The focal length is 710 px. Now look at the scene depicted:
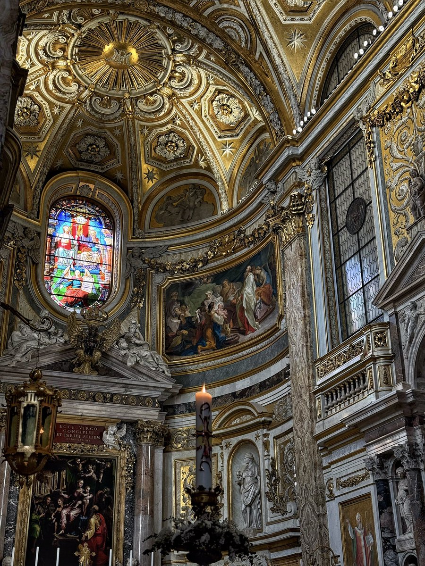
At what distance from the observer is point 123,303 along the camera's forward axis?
1794 centimetres

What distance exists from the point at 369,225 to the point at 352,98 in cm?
240

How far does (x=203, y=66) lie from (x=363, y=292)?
754 centimetres

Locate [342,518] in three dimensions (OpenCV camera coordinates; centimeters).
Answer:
(199, 361, 1096)

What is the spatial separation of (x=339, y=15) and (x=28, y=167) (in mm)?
8486

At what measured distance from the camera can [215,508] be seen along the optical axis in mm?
4672

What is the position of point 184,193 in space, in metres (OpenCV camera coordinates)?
(-0.75, -2.40, 19.06)

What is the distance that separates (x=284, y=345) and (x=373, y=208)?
12.5 ft

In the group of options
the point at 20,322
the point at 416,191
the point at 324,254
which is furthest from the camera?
the point at 20,322

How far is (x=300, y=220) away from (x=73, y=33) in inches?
269

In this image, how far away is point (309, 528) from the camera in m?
11.7

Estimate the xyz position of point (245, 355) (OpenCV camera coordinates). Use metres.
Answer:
(0.73, 1.59, 15.60)

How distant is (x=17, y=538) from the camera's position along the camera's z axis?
14.0 meters

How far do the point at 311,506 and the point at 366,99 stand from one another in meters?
6.93

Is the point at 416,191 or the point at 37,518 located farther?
the point at 37,518

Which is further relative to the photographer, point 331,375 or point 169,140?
point 169,140

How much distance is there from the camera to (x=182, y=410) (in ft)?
54.0

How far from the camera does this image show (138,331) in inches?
670

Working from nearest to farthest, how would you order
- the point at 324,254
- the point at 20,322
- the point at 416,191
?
the point at 416,191, the point at 324,254, the point at 20,322

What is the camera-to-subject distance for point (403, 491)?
966cm

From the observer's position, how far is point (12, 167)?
6.77m

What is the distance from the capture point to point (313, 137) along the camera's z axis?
13820mm

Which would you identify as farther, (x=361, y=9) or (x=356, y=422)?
(x=361, y=9)
